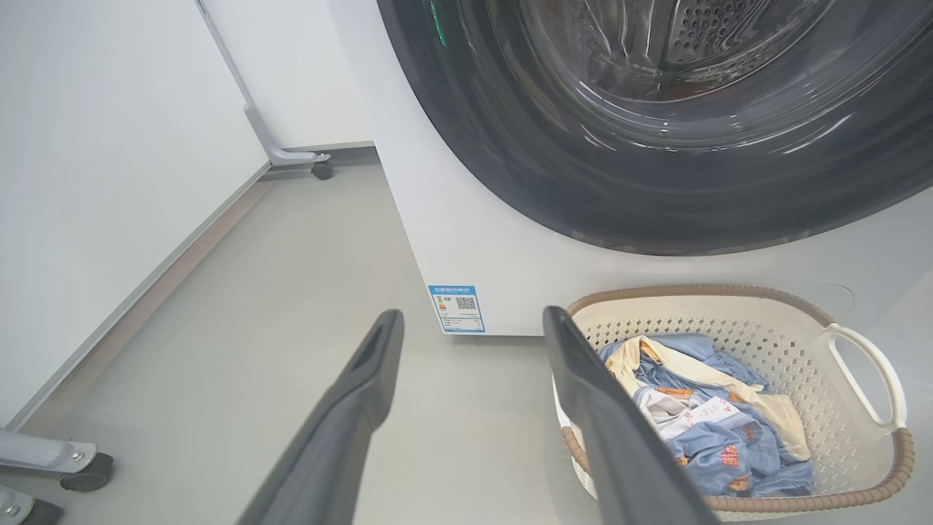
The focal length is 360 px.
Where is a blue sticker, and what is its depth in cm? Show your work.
Location: (457, 308)
Edge pixels: (437, 314), (478, 304)
Span in the image = sqrt((478 - 437)**2 + (314 - 304)**2) = 42 px
Real span ~ 5.7 cm
Distance from the camera = focal length * real span / span in the image = 360 * 5.7 / 42 = 48.9 cm
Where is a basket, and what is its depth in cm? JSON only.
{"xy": [728, 292], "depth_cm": 36.7}
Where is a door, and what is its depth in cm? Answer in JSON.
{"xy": [584, 197], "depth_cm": 30.7}
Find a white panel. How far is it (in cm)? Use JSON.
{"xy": [109, 183], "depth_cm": 64.3}
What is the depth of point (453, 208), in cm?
36.7
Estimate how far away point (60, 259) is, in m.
0.579
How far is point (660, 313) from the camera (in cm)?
40.2
